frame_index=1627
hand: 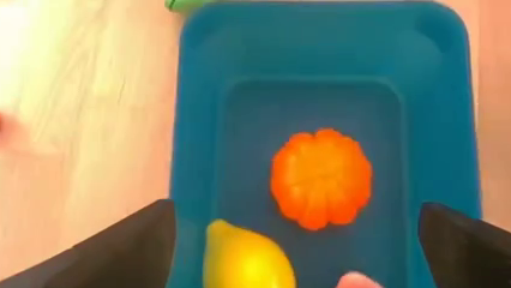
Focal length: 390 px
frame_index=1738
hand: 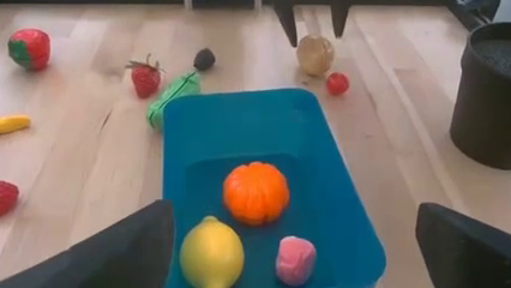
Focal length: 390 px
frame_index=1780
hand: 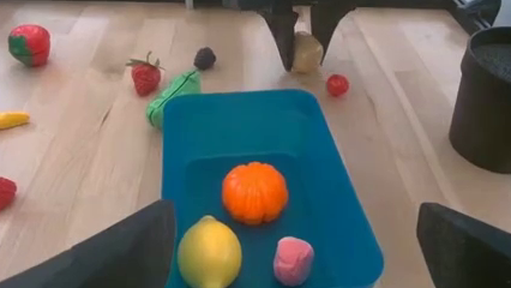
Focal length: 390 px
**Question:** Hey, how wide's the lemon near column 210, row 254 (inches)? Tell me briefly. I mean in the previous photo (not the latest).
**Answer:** Roughly 2 inches.

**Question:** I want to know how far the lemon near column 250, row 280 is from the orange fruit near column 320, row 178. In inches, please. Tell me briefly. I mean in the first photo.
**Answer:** 2 inches

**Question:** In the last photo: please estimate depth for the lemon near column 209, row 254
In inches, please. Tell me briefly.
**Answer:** 10 inches from the camera.

